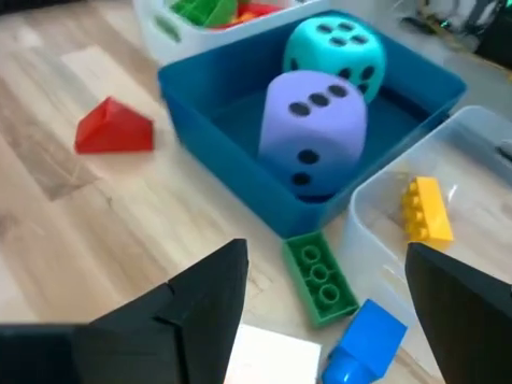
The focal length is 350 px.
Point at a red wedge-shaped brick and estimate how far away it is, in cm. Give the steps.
Position in the image: (113, 126)
Edge pixels: (113, 97), (113, 153)
Span in pixels = 153 − 97 = 56 px
True span ≈ 4.8 cm
Depth = focal length × true span ÷ span in pixels = 350 × 4.8 ÷ 56 = 30.0 cm
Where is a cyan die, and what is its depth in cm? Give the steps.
Position in the image: (337, 51)
Edge pixels: (292, 34), (385, 70)
Span in pixels = √((385 − 292)² + (70 − 34)²) = 100 px
True span ≈ 10.1 cm
Depth = focal length × true span ÷ span in pixels = 350 × 10.1 ÷ 100 = 35.4 cm
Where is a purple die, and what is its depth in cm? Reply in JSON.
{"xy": [310, 131], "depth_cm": 25.5}
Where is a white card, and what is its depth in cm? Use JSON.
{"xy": [266, 360], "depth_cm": 21.3}
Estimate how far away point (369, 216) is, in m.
0.317
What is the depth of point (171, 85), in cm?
30.3
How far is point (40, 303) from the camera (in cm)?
22.7
